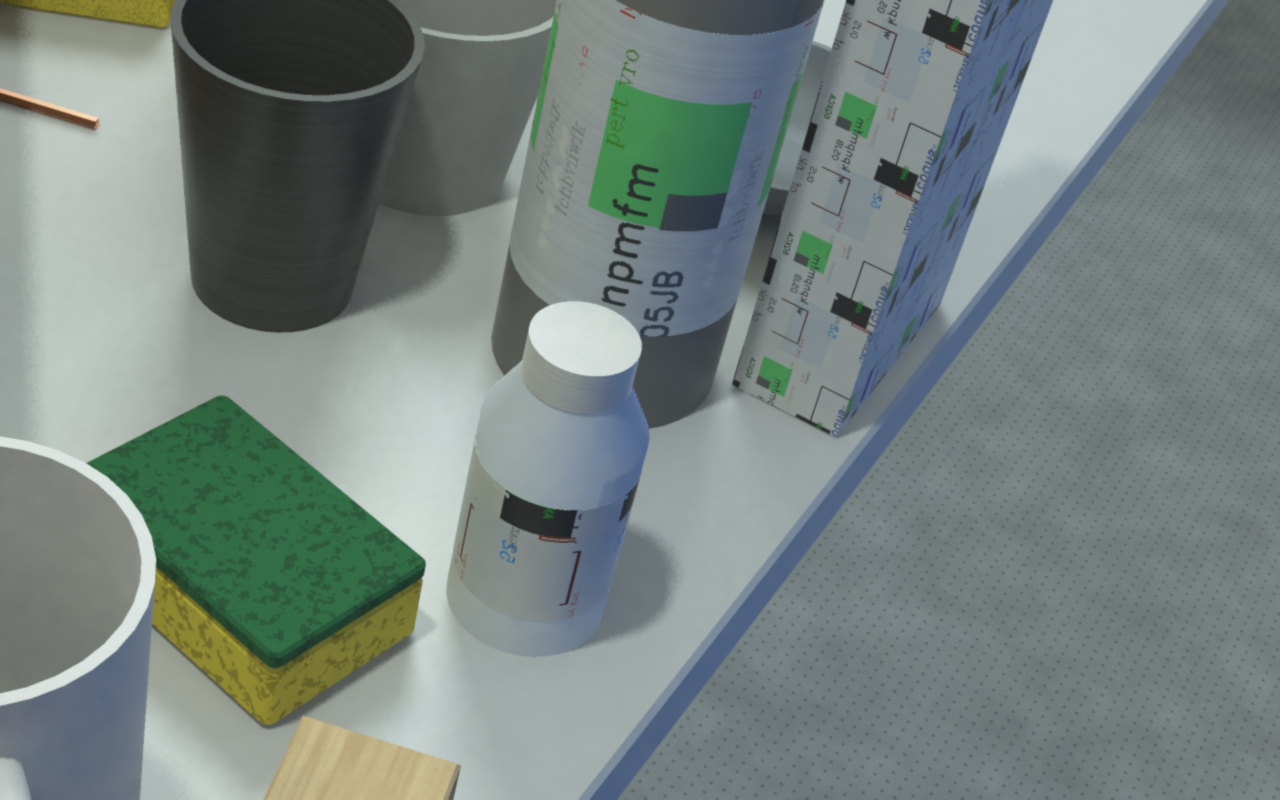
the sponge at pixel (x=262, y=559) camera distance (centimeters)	57.2
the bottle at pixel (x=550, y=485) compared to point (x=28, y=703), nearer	point (x=28, y=703)
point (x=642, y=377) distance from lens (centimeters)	67.1
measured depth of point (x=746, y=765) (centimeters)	159.4
